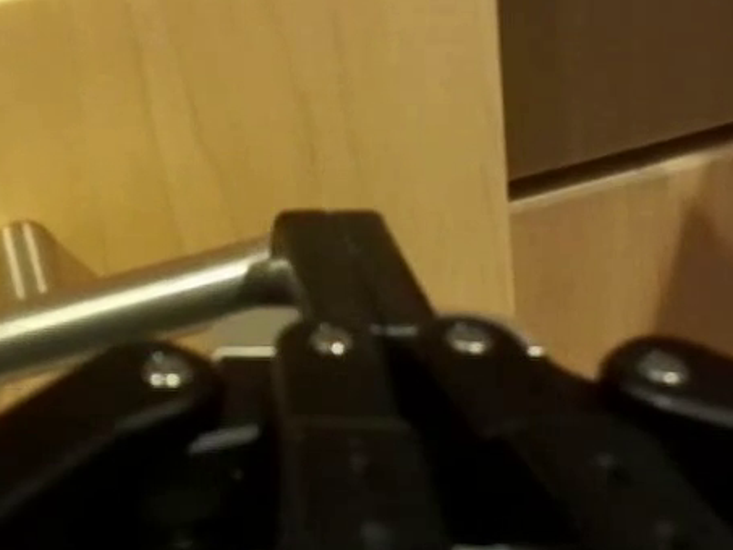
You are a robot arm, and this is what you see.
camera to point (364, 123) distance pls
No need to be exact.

19 cm.

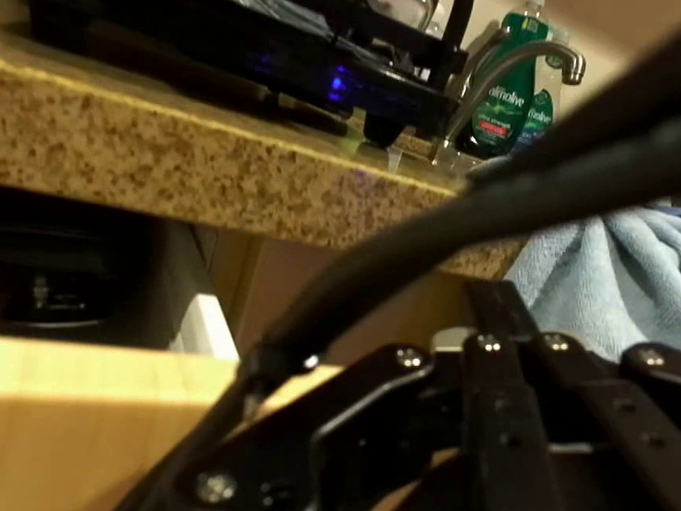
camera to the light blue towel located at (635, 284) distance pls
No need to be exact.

30 cm.

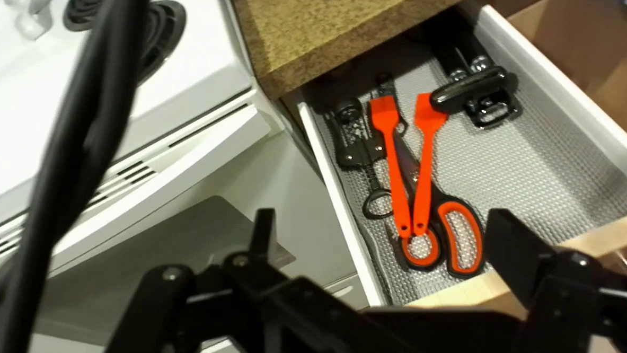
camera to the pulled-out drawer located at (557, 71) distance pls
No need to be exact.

40 cm.

